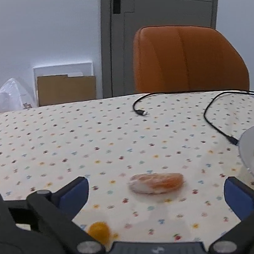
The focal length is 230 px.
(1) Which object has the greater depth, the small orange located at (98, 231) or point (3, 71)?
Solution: point (3, 71)
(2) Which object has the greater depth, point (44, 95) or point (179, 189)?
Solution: point (44, 95)
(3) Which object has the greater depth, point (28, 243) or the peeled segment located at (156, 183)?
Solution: the peeled segment located at (156, 183)
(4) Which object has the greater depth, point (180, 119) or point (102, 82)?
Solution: point (102, 82)
